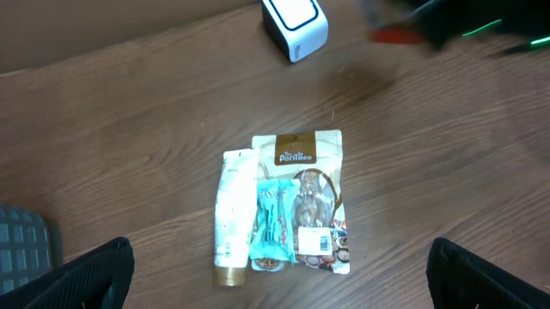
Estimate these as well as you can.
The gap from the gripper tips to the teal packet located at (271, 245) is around 34.1 centimeters.
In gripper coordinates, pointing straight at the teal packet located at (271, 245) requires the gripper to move down.
